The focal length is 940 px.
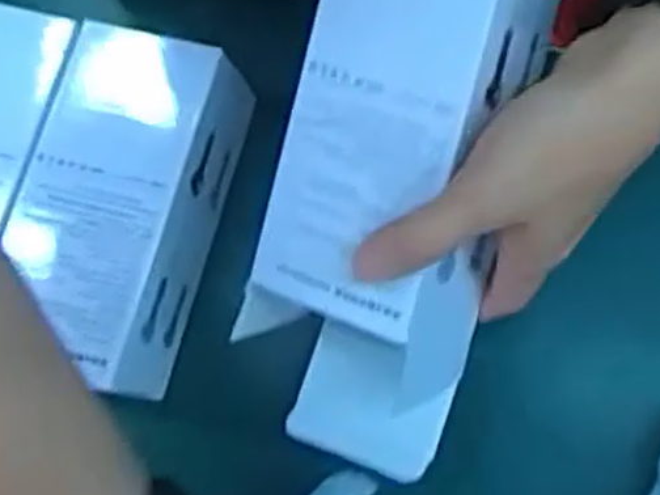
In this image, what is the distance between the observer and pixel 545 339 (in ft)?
1.651

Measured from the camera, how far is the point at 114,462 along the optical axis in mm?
327

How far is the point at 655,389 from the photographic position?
475 millimetres

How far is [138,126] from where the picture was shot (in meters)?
0.451

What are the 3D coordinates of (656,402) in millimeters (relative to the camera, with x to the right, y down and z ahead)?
(167, 79, 474)

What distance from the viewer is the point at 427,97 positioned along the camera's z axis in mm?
344

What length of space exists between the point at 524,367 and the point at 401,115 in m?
0.209

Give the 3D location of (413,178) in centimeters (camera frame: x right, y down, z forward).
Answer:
(3.1, -2.6, 35.0)

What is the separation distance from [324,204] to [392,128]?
1.65 inches

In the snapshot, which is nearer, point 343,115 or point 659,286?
point 343,115

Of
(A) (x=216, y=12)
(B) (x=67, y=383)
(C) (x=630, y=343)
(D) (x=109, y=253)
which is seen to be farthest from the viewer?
(A) (x=216, y=12)

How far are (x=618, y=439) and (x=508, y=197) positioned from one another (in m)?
0.215

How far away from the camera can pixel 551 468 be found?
493 mm

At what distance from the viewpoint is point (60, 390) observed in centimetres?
32.2

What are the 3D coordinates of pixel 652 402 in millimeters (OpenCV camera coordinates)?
(165, 80, 475)

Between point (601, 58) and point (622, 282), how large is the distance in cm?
21.0

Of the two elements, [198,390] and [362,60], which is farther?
[198,390]

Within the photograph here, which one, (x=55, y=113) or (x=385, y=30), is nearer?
(x=385, y=30)

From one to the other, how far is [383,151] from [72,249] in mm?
163

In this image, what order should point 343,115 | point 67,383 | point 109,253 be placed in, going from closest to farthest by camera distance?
1. point 67,383
2. point 343,115
3. point 109,253

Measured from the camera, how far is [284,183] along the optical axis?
1.244 feet

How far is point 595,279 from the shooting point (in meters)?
0.496

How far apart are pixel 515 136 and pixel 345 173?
72mm
